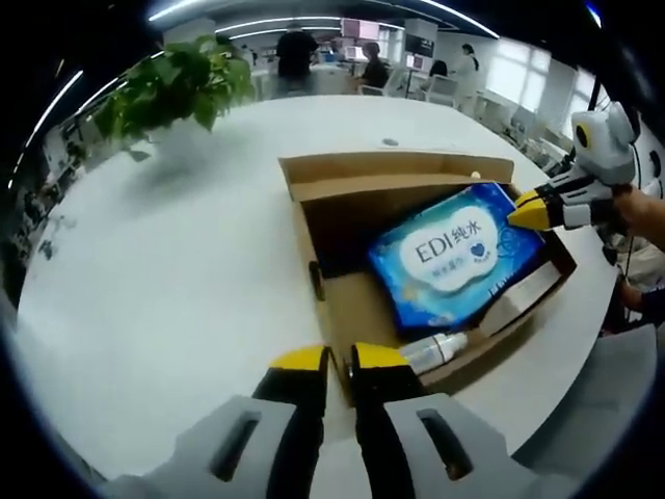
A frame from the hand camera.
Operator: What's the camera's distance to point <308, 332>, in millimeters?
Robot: ~194 millimeters
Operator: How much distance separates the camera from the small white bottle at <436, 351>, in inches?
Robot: ~6.1 inches
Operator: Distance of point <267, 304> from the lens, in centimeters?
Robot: ~21.0 centimeters
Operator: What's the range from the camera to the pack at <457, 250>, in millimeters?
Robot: ~183 millimeters
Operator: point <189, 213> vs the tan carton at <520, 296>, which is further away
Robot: Point <189, 213>
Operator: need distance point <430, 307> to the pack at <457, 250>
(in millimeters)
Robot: ~59 millimeters
